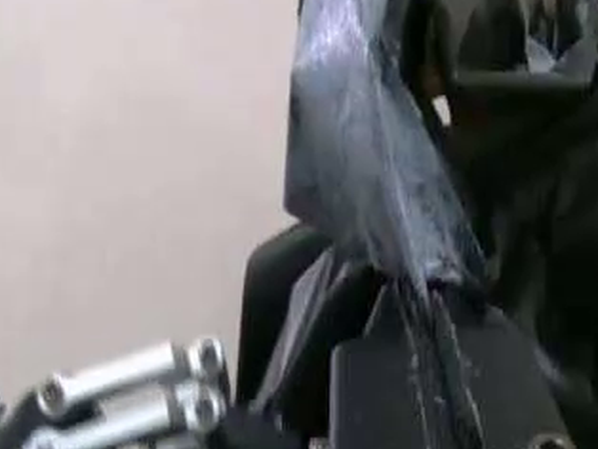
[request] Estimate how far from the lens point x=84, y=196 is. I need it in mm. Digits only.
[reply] 543
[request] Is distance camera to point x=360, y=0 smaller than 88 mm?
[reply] no
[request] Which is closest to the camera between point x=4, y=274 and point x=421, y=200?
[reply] point x=421, y=200
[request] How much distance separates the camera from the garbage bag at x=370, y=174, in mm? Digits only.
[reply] 125
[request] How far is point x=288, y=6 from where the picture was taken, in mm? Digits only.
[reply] 465
